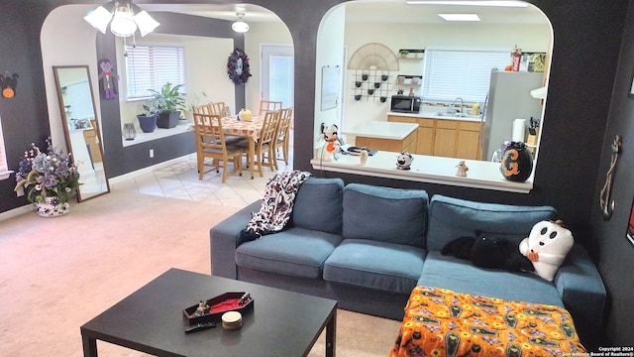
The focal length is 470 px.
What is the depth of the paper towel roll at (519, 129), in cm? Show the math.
Endpoints: (519, 118), (517, 141)
Real size: about 23.8 cm
Size in the image = sqrt((519 - 517)^2 + (141 - 118)^2) = 23 px
Distance from the camera = focal length * real size / size in the image = 470 * 23.8 / 23 = 486.3 cm
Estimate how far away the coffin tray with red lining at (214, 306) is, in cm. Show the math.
Endpoints: (184, 318), (252, 298)
Real size: about 33.6 cm
Size in the image = sqrt((252 - 184)^2 + (318 - 298)^2) = 71 px
Distance from the camera = focal length * real size / size in the image = 470 * 33.6 / 71 = 222.4 cm
